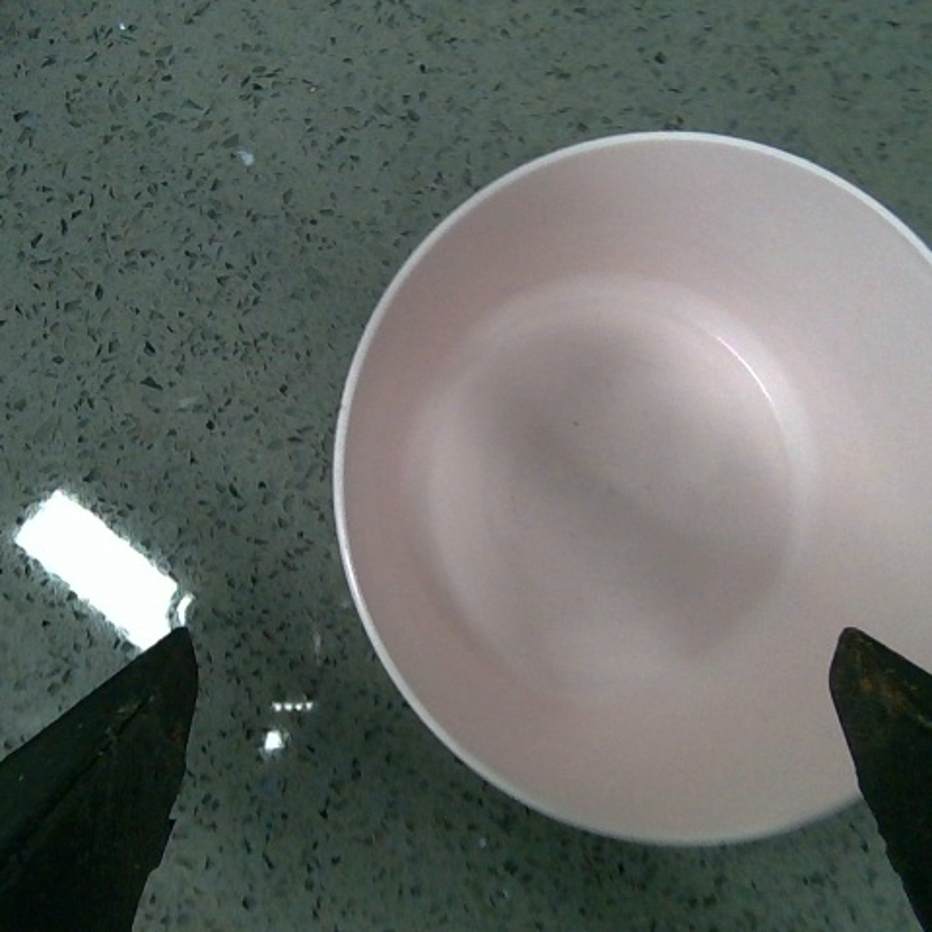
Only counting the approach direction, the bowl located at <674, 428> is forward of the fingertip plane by 8.1 centimeters.
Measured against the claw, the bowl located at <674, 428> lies right.
